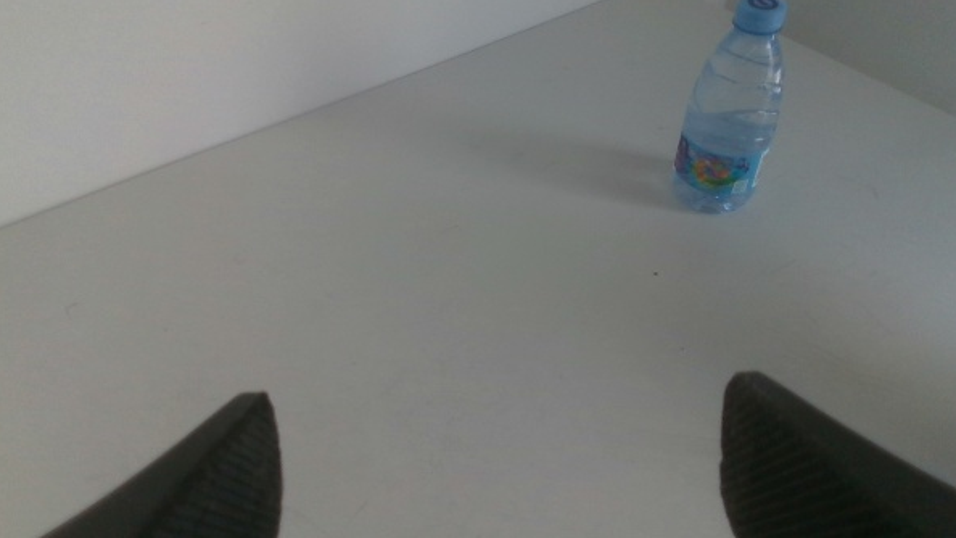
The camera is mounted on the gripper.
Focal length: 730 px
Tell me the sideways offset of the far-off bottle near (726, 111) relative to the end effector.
16.7 centimetres right.
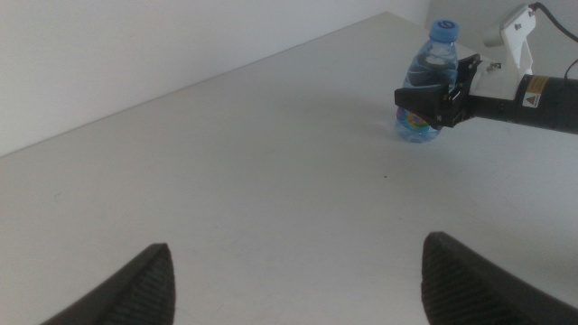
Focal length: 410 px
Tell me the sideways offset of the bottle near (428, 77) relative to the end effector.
16.9 centimetres right.
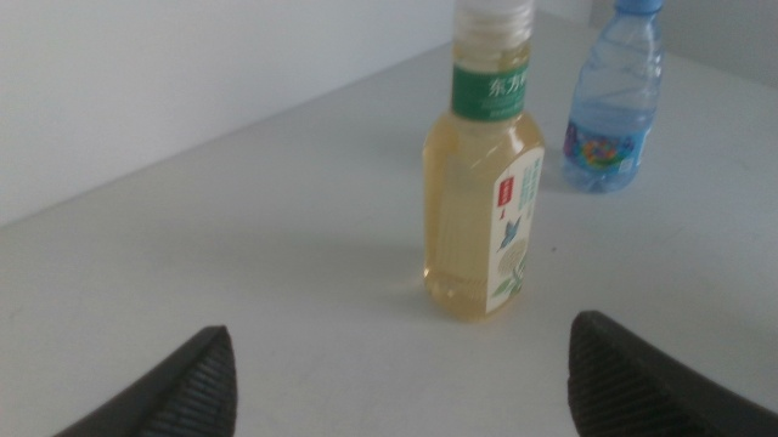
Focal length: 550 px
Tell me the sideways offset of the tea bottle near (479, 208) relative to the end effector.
4.8 centimetres right.
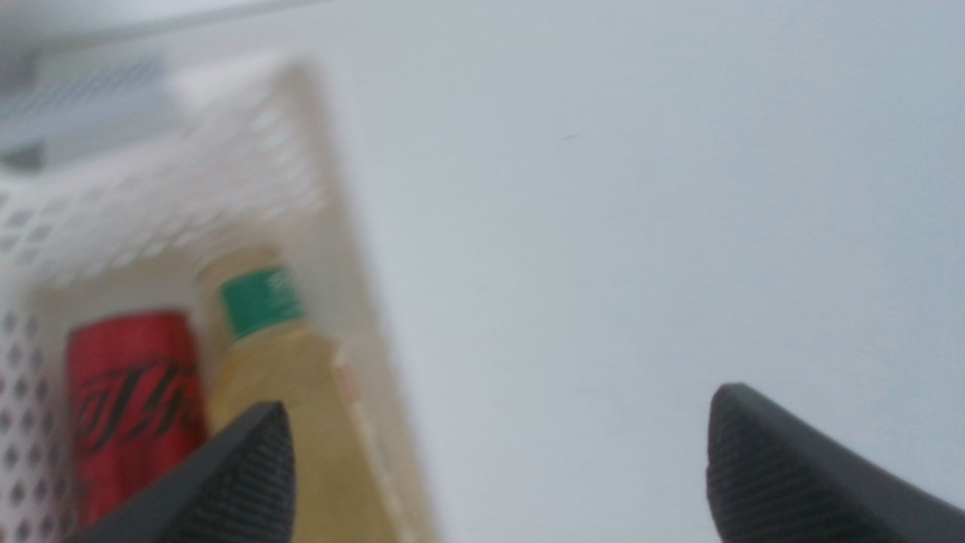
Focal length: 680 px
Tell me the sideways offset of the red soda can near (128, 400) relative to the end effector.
14.8 centimetres left.
